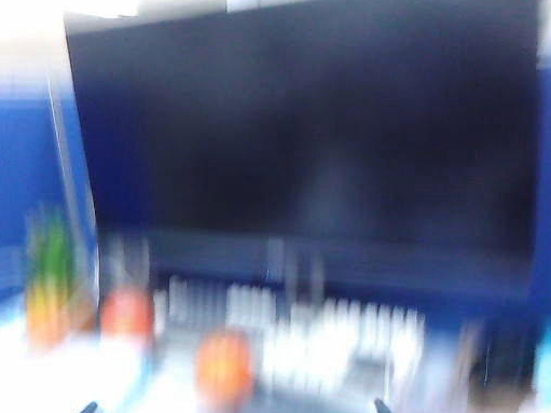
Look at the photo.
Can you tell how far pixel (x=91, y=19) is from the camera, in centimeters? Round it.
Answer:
69 cm
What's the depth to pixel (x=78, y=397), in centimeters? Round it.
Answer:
58 cm
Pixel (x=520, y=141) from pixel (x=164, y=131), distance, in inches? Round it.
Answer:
17 in
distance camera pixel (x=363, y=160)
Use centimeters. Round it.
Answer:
57 cm
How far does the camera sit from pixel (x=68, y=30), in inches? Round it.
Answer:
28 in
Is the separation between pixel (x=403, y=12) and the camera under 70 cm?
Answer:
yes
